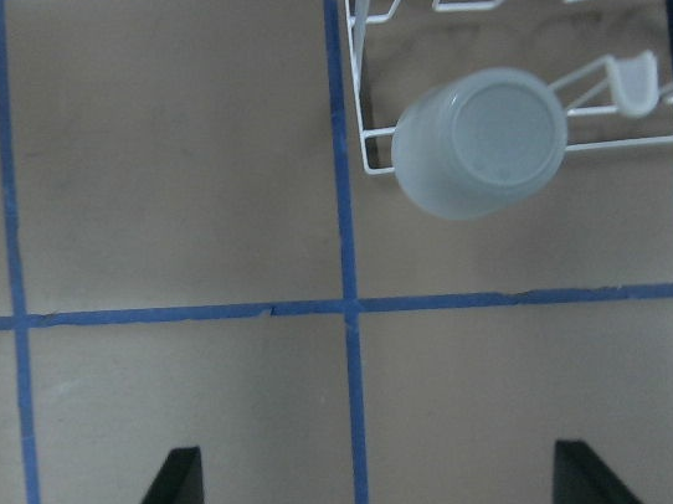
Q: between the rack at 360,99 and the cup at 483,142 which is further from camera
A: rack
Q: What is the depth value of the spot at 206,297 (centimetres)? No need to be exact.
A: 41
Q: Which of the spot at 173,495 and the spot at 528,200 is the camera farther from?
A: spot at 528,200
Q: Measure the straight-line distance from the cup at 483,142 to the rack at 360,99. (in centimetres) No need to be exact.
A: 17
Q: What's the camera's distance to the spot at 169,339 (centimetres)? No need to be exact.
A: 41
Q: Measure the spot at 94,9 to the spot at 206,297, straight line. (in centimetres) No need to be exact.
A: 22
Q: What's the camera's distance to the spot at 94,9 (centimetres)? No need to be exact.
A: 41
